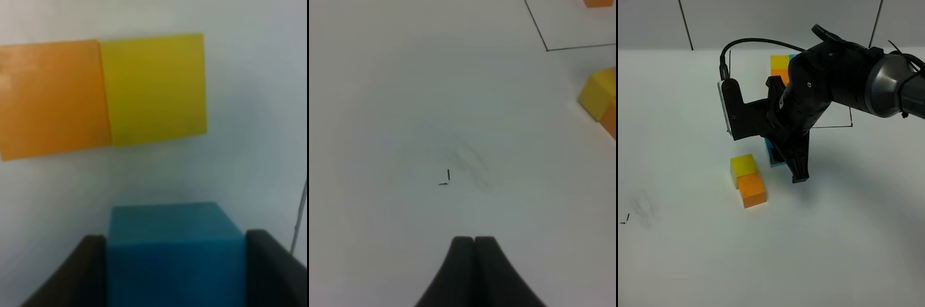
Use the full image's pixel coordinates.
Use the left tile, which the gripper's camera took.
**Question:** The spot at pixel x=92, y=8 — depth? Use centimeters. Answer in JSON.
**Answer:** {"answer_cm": 17.9}

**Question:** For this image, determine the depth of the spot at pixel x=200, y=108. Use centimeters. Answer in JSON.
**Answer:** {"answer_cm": 16.2}

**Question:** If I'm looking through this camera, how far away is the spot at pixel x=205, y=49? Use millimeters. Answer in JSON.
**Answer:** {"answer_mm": 196}

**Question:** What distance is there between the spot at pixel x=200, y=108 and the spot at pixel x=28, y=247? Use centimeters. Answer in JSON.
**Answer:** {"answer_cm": 8.6}

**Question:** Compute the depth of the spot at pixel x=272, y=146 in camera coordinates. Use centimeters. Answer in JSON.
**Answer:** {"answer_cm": 21.4}

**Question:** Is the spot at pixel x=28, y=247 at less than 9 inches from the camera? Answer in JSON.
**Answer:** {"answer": true}

